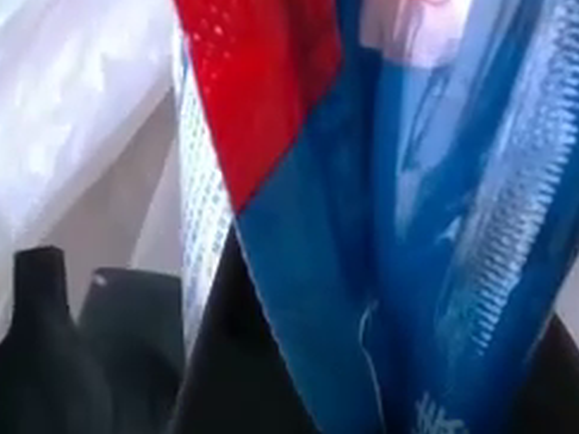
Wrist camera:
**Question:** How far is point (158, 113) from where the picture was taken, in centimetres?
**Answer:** 25.5

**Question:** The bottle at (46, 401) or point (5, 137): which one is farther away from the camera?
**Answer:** point (5, 137)

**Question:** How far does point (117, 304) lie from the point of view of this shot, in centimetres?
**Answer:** 16.6

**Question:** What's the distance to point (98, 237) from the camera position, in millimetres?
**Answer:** 256

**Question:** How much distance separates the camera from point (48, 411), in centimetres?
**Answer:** 12.5

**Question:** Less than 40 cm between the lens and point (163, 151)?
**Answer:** yes

